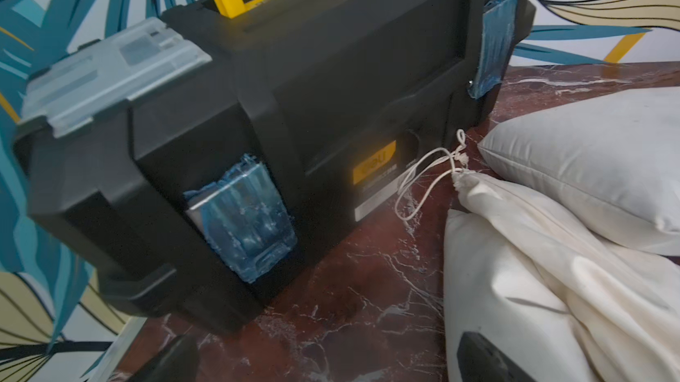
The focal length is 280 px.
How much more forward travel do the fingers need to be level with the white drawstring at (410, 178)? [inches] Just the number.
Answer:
8
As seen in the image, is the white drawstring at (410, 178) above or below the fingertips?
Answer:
above
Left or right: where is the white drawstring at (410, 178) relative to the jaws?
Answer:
right
